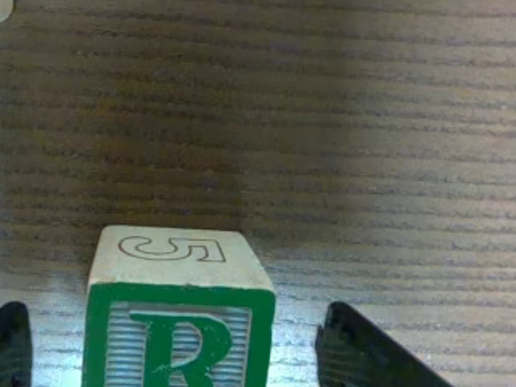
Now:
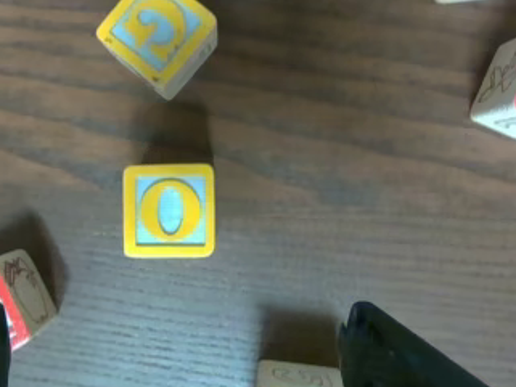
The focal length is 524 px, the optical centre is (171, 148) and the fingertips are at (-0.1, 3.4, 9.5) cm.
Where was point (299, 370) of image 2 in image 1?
[169, 237]
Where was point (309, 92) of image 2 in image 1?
out of view
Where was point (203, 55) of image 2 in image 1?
out of view
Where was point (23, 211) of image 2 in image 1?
out of view
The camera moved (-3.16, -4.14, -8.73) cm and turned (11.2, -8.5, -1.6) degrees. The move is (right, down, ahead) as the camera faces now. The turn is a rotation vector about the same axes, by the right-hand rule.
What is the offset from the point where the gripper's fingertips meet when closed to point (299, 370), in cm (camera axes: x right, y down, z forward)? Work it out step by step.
In image 1: (169, 237)
Lens distortion: small
Without the rotation = (169, 237) rotated by (-11.2, 8.5, 1.6) degrees = (245, 350)
Disparity in x = 245 - 299 = -54 px
Pixels from centre = 245 - 171 = 74 px
Depth = (focal length × move right - pixels from centre × move ahead) / disparity = (524 × (-3.16) - 74 × (-8.73)) / (-54) = (-1655.84 - (-646.02)) / (-54) = -1009.82 / (-54) = 18.7 cm
Right of the camera = (x - centre x) × depth / focal length = (299 - 171) × 18.7 / 524 = 4.6 cm
Down from the camera = (y - centre y) × depth / focal length = (370 - 148) × 18.7 / 524 = 7.9 cm
Offset = (right, down, depth) - fingertips = (4.6, 7.9, 18.7) - (-0.1, 3.4, 9.5) = (4.7, 4.5, 9.2) cm
Would closing now pinch that exact spot? no
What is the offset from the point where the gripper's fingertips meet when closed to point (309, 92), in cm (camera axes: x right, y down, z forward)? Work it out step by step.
In image 1: out of view, so can't triangulate
Depth ≈ 19.7 cm
Right of the camera = (x - centre x) × depth / focal length = (309 - 171) × 19.7 / 524 = 5.2 cm
Down from the camera = (y - centre y) × depth / focal length = (92 - 148) × 19.7 / 524 = -2.1 cm
Offset = (right, down, depth) - fingertips = (5.2, -2.1, 19.7) - (-0.1, 3.4, 9.5) = (5.3, -5.5, 10.2) cm
Would closing now pinch that exact spot? no
